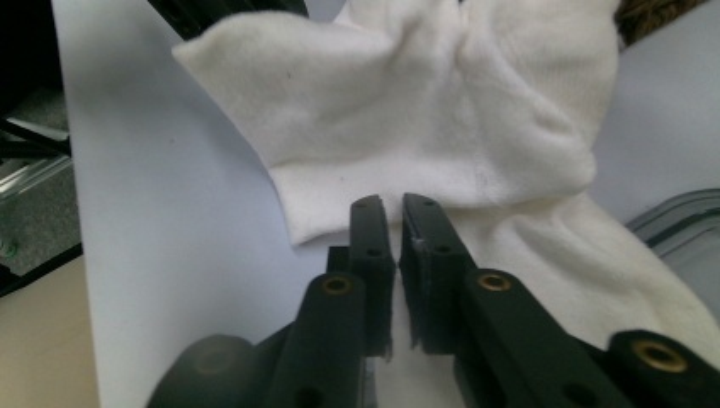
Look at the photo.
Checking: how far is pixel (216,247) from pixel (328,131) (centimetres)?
6.6 cm

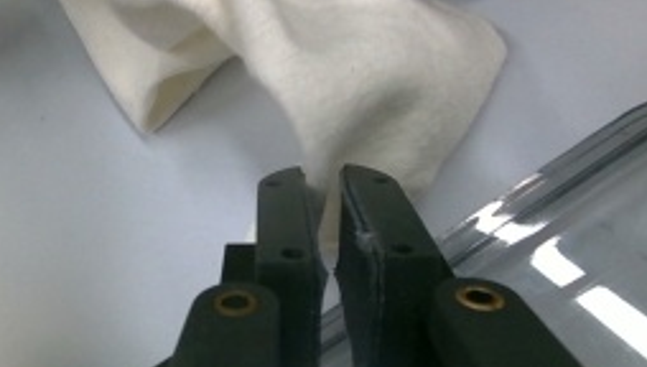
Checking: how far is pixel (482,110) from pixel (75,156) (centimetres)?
13.0 cm

